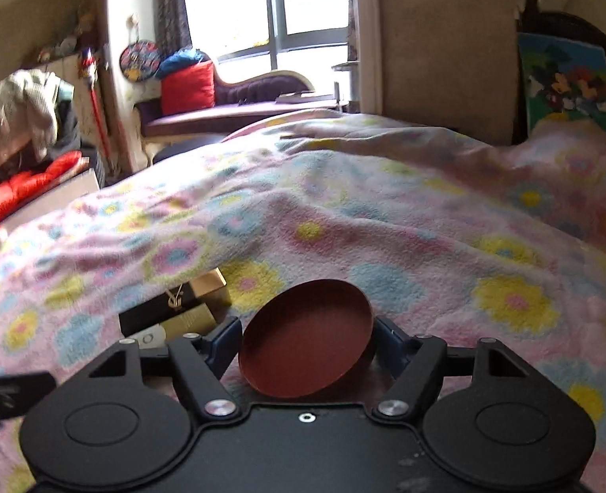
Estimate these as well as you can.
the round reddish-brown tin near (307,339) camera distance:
13.3 cm
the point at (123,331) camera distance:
16.2 cm
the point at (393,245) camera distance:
21.3 cm
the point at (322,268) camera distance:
21.0 cm
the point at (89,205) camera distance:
46.5 cm
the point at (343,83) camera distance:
102.1 cm
